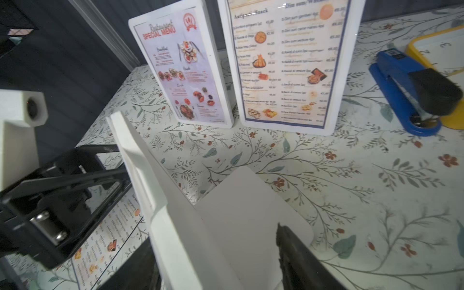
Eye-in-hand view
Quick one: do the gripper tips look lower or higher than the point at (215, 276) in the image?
higher
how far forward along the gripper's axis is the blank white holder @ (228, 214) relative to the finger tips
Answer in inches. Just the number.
4.9
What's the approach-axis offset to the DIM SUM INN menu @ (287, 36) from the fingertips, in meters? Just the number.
0.192
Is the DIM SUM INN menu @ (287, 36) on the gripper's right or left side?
right
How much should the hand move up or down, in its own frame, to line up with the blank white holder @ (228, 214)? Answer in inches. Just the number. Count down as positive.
5.0
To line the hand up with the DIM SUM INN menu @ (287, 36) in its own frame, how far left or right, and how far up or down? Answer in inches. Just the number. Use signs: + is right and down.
(3.2, -4.3)
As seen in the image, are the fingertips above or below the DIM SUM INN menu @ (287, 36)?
below
